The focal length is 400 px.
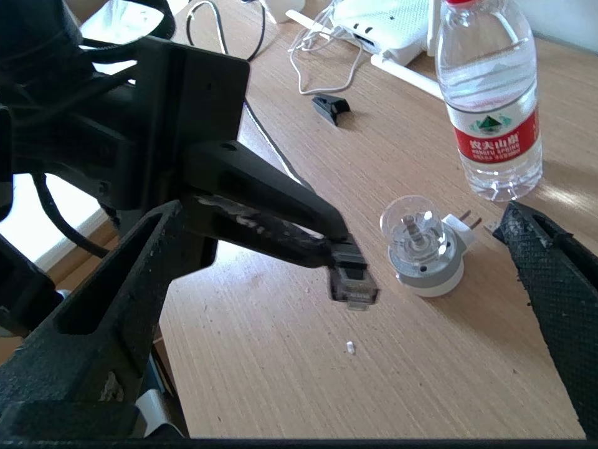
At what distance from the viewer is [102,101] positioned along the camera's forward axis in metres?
0.182

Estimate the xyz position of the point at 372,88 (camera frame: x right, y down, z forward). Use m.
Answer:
(0.095, -0.174, 0.514)

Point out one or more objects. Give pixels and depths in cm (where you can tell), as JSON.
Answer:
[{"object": "clear dome", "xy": [423, 249]}, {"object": "white router", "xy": [392, 25], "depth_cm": 53.4}, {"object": "thin white cord", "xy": [317, 69]}, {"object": "water bottle", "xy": [488, 100]}, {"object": "small black block", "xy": [330, 106], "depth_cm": 52.2}]

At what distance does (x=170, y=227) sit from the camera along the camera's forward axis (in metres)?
0.102

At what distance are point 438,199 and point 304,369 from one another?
0.206 m

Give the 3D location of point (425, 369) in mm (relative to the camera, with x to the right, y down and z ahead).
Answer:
(102, 117, 320)

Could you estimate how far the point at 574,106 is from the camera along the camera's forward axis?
1.262 feet

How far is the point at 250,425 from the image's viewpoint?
361 mm

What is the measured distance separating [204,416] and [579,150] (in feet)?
1.417

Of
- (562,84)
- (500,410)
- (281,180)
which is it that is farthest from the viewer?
(562,84)

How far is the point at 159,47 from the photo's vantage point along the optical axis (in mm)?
164

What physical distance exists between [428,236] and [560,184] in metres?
0.142

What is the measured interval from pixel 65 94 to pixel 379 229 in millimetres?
294

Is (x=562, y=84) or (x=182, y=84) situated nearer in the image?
(x=182, y=84)

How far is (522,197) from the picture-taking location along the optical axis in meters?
0.363

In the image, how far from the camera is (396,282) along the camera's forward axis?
1.213 feet

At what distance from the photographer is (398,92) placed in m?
0.489

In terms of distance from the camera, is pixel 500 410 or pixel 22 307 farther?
pixel 22 307
